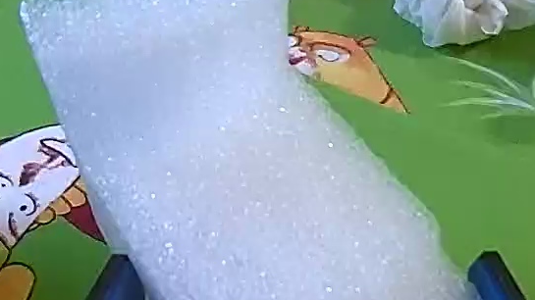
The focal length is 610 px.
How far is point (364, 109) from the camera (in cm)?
22.6
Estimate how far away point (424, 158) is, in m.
0.205
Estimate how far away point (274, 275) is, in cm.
10.2
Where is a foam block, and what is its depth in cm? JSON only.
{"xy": [248, 195], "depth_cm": 10.9}
